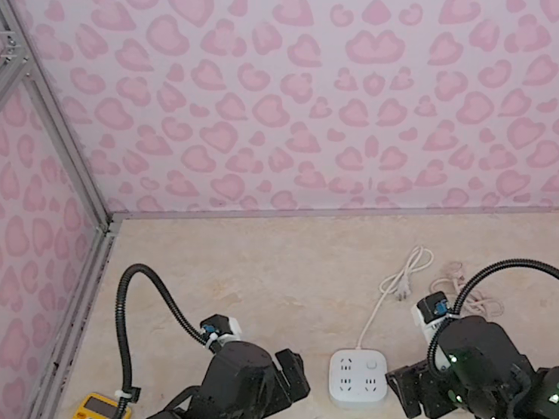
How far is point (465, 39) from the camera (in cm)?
97.5
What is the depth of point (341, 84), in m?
1.039
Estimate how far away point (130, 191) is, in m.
1.221
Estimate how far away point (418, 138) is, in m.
1.122
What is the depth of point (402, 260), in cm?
113.9
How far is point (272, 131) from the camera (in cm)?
110.8
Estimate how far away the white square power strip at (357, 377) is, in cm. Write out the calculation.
Endpoints: (357, 347), (357, 407)
True span: about 10.5 cm
Span in the image = 407 - 347 = 60 px
Focal length: about 560 px
Depth = focal length * true span / span in the image = 560 * 10.5 / 60 = 98.0 cm
